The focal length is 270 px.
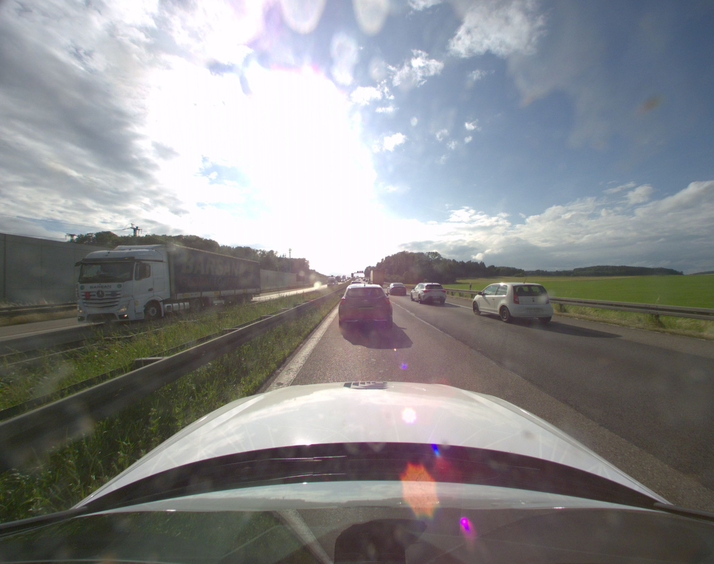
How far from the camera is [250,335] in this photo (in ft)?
16.8

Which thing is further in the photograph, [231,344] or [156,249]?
[156,249]

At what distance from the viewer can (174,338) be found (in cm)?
479

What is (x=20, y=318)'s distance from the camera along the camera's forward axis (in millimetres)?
14745

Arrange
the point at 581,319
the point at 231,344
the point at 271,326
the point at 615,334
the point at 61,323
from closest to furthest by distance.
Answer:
1. the point at 231,344
2. the point at 271,326
3. the point at 615,334
4. the point at 581,319
5. the point at 61,323

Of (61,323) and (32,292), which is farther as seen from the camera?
(32,292)

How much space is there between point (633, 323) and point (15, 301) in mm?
35630

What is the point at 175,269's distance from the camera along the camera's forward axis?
1510 cm

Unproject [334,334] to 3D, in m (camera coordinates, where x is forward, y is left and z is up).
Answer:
(7.81, 0.81, -1.55)

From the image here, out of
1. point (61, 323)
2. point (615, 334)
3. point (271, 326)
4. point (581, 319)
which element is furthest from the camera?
point (61, 323)

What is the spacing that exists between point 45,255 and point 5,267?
2.68 m

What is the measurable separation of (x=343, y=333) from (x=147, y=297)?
11.8m

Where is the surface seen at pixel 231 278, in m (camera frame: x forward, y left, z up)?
(21.79, 10.62, 0.16)

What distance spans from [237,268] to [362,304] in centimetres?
1840

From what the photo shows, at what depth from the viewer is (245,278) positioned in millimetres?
24493

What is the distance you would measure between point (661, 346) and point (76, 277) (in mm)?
36531

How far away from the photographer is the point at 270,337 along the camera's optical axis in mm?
5826

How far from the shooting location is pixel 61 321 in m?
15.5

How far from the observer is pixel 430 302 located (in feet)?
62.9

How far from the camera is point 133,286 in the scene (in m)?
13.5

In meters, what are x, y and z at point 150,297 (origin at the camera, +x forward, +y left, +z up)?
(13.62, 10.78, -0.86)

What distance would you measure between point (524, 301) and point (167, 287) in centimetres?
1695

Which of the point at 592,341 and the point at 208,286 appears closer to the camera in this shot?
the point at 592,341
